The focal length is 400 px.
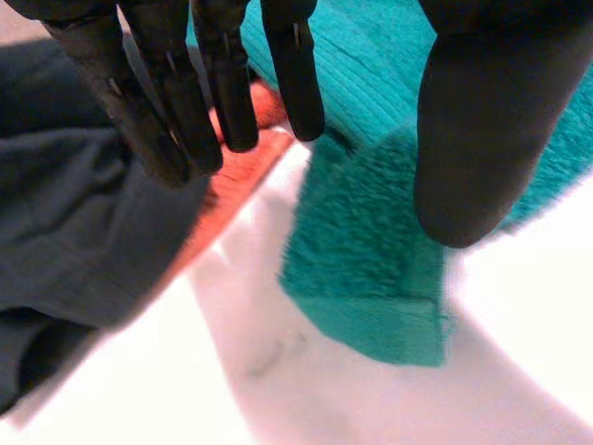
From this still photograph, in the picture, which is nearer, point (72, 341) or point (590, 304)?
point (590, 304)

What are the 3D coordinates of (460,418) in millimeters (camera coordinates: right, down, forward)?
(46, 55, 111)

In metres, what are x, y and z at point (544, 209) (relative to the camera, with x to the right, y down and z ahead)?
(0.088, -0.004, 0.141)

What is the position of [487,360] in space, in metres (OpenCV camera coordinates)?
(0.057, 0.041, 0.117)

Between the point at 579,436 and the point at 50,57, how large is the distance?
9.54 inches

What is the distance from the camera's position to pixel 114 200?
0.190m

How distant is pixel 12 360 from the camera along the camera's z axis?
161mm

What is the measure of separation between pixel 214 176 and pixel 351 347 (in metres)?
0.142

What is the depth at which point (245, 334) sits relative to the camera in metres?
0.156

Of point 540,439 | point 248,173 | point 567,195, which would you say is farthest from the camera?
point 248,173

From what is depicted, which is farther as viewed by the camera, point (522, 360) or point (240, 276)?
point (240, 276)

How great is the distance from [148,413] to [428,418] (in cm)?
10.4

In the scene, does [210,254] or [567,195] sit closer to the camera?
[567,195]

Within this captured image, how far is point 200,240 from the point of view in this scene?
204mm

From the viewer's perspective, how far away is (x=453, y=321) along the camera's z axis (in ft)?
0.420

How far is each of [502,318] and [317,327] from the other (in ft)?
0.197

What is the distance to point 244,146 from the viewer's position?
5.45 inches

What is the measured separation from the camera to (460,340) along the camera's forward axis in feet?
0.406

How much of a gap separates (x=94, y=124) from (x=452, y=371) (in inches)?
7.87

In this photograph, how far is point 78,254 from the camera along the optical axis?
17.1cm

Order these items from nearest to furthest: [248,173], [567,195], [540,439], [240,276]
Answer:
1. [540,439]
2. [567,195]
3. [240,276]
4. [248,173]

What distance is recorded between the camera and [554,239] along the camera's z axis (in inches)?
5.26
